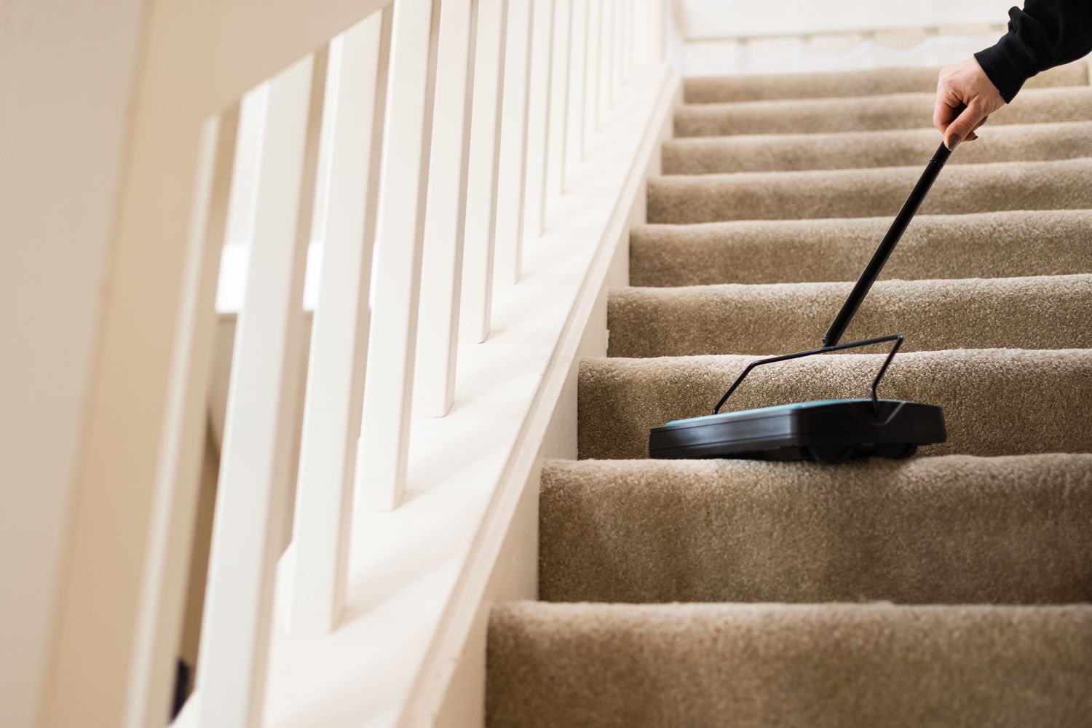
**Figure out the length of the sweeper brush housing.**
~27 centimeters

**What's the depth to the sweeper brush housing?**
~117 centimeters

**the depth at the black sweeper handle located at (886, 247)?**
~136 centimeters

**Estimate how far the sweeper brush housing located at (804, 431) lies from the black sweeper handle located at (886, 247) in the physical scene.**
~29 centimeters

